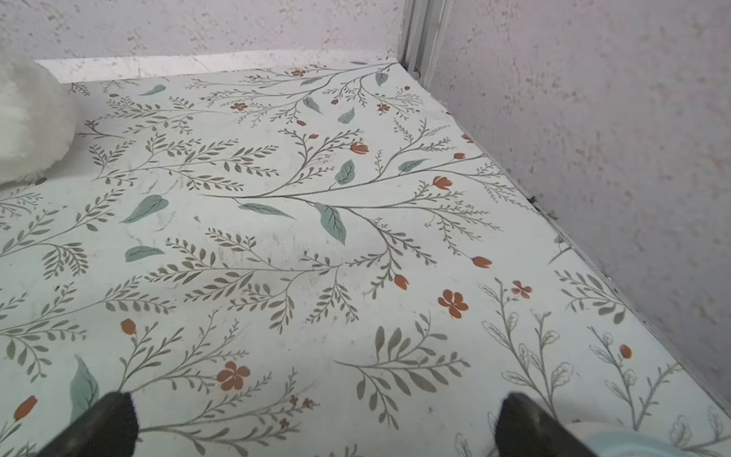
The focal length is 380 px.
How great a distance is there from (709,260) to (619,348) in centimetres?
8.5

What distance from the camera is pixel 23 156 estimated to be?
208mm

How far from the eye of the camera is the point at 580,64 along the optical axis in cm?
31.3

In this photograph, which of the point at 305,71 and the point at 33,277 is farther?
the point at 305,71

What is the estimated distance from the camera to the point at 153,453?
0.16m

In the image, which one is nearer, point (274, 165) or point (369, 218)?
point (369, 218)

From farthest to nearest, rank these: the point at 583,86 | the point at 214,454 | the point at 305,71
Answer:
the point at 305,71 > the point at 583,86 > the point at 214,454

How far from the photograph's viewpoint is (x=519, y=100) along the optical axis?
0.38 metres

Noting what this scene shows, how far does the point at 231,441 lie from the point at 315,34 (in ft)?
1.38

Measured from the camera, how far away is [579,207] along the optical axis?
341 mm

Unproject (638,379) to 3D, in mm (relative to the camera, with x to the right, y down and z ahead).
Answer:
(140, 72, 224)

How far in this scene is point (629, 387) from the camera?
8.68 inches

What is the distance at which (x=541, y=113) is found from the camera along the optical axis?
0.35m

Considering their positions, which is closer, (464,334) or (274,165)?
(464,334)

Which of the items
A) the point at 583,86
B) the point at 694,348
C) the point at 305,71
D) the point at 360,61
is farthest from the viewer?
the point at 360,61

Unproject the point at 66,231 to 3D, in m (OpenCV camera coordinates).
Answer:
(-0.200, 0.002, 0.230)

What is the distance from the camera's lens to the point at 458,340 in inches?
8.87

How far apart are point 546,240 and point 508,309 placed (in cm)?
7.0

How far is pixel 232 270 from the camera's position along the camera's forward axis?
0.23m

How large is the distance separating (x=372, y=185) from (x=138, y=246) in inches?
6.93

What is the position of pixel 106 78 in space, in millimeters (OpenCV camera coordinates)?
(-292, -157, 381)

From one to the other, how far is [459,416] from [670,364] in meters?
0.12

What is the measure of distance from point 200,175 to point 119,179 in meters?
0.06
